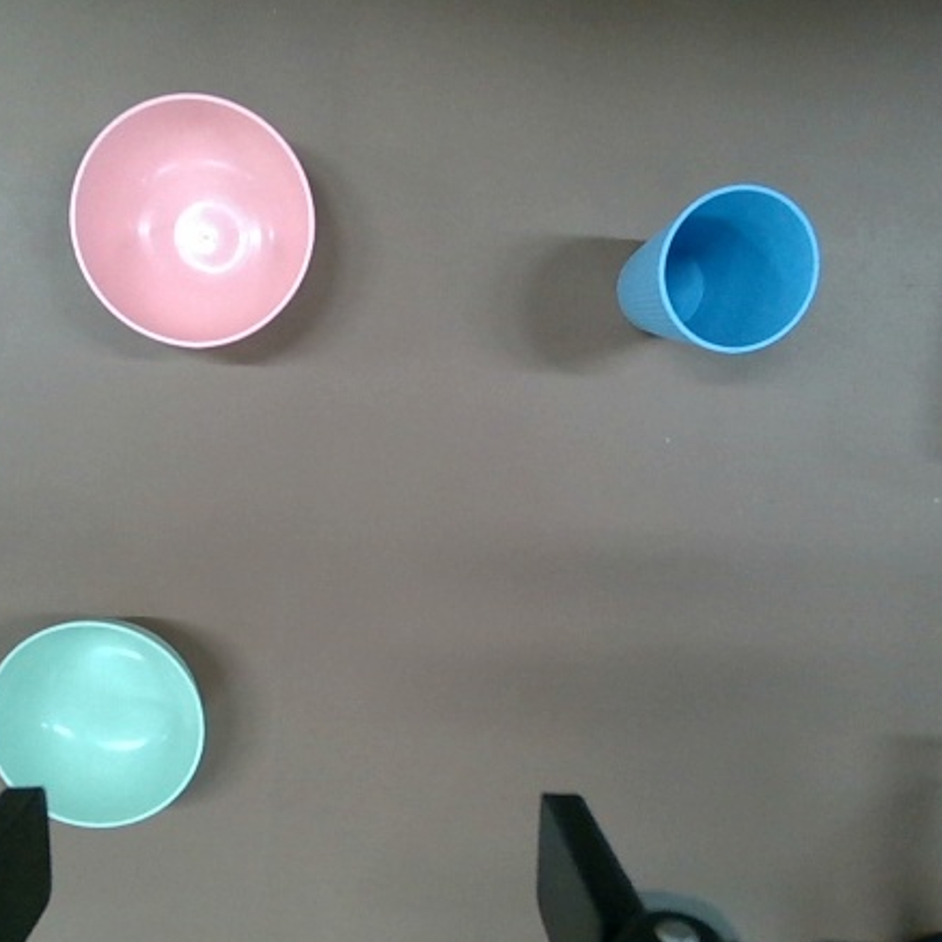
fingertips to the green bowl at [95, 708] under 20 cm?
No.
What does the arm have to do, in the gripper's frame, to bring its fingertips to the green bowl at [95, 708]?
16.0 cm left, then 11.9 cm down, then 38.3 cm forward.
